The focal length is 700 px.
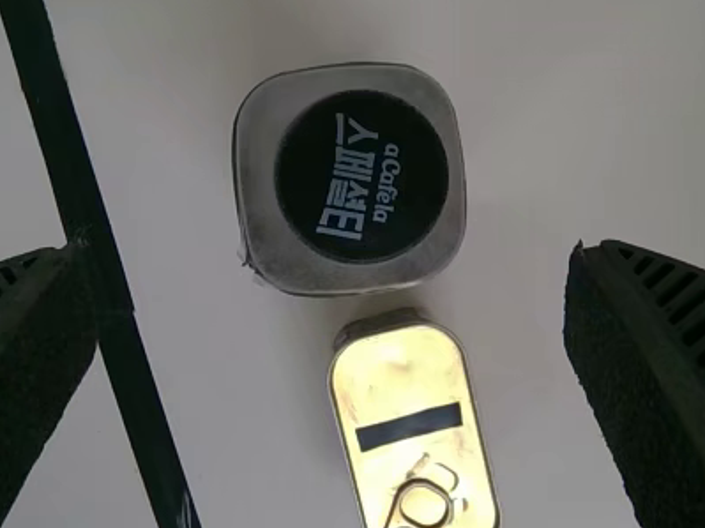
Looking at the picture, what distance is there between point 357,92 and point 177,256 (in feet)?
0.611

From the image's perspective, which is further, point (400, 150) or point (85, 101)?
point (85, 101)

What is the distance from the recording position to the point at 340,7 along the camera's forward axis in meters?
0.306

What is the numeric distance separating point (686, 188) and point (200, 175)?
228 mm

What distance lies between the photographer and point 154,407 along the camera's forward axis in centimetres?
32.2

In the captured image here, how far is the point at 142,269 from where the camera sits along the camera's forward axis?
1.034 ft

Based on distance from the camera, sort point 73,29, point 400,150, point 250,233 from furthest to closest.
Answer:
1. point 73,29
2. point 250,233
3. point 400,150

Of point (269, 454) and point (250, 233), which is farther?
point (269, 454)

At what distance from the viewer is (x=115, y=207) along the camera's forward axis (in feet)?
1.022

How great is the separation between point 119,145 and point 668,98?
0.837ft

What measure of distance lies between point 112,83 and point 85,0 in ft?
0.124

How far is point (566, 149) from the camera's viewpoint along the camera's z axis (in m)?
0.319

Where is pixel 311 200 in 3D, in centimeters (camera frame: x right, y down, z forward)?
(-0.9, -1.4, 15.2)

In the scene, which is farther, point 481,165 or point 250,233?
point 481,165

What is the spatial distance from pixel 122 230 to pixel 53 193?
0.034 meters

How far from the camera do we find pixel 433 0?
308 mm

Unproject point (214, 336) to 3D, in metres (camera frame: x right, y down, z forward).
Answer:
(-0.062, 0.032, 0.320)

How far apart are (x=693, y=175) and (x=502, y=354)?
0.411ft

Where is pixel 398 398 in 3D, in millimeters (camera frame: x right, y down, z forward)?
(19, 53, 280)

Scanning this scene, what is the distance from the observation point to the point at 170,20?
303 millimetres

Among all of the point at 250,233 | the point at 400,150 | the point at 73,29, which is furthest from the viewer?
the point at 73,29

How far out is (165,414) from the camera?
0.323 metres

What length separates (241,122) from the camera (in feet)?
0.628
